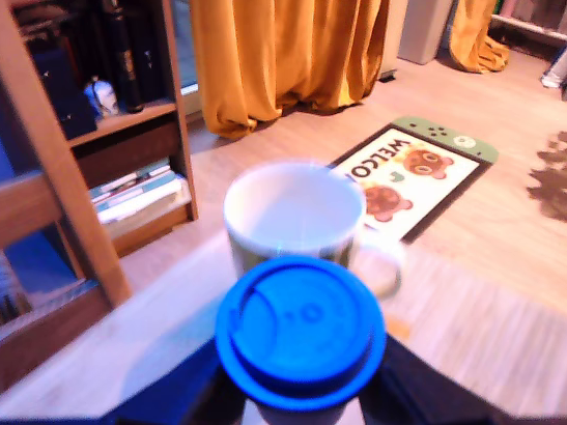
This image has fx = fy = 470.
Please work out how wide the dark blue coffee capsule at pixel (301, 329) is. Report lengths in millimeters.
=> 36 millimeters
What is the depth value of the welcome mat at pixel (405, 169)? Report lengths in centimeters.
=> 173.6 centimeters
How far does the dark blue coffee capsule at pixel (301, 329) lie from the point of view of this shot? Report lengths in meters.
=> 0.097 meters
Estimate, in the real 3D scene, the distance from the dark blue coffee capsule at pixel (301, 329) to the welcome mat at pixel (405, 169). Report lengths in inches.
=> 67.6 inches
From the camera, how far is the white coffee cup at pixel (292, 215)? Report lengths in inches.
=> 12.6 inches
